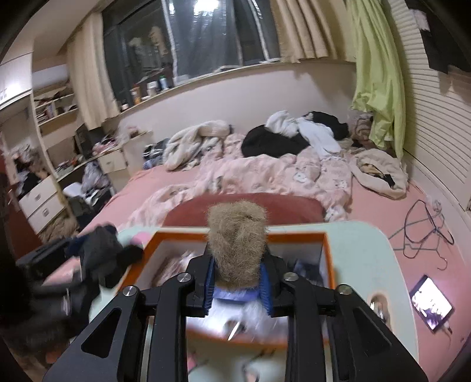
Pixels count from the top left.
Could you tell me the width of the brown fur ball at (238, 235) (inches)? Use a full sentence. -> The estimated width of the brown fur ball at (238, 235) is 1.3 inches.
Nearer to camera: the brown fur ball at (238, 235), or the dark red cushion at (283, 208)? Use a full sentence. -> Of the two, the brown fur ball at (238, 235) and the dark red cushion at (283, 208), the one nearest the camera is the brown fur ball.
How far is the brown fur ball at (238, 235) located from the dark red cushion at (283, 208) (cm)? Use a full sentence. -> Measured in 3D, the distance from the brown fur ball at (238, 235) to the dark red cushion at (283, 208) is 26.3 centimeters.
